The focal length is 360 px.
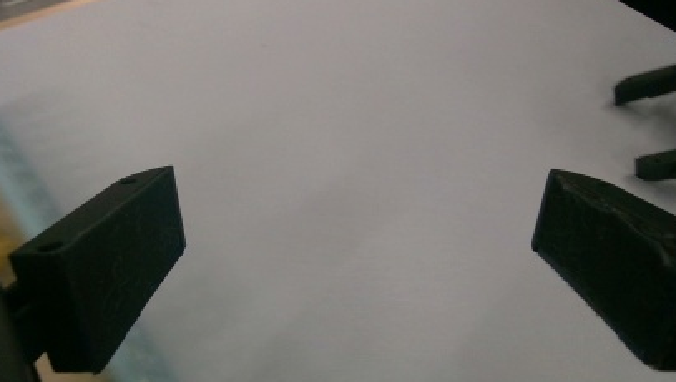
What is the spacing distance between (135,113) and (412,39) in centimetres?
23.5

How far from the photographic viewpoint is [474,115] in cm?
28.0

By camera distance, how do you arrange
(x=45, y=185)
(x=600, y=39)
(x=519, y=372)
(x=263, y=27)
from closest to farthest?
1. (x=519, y=372)
2. (x=45, y=185)
3. (x=263, y=27)
4. (x=600, y=39)

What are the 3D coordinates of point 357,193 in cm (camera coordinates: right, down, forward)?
(1.3, 0.2, 23.7)

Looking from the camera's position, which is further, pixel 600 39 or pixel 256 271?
pixel 600 39

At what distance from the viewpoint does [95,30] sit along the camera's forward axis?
0.285 meters

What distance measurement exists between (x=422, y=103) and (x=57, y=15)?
30.4 centimetres

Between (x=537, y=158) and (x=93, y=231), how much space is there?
0.918 ft

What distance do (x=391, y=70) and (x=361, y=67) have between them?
0.082 feet

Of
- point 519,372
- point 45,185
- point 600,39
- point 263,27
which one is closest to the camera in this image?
point 519,372

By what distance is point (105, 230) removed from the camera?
64mm

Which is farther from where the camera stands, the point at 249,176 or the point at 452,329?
the point at 249,176

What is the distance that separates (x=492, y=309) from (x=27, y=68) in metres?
0.356

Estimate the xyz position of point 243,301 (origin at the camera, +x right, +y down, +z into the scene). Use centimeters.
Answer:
(-5.2, 6.0, 19.6)

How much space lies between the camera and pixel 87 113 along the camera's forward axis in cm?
24.5

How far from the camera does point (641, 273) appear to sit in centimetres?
6.2

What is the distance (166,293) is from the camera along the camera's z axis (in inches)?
7.63

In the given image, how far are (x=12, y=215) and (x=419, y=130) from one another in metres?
0.259

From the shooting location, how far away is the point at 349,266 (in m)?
0.212

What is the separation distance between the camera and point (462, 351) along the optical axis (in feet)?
0.641

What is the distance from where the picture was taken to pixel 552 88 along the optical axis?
305 millimetres

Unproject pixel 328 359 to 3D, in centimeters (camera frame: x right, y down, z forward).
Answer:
(-0.5, 8.7, 18.6)
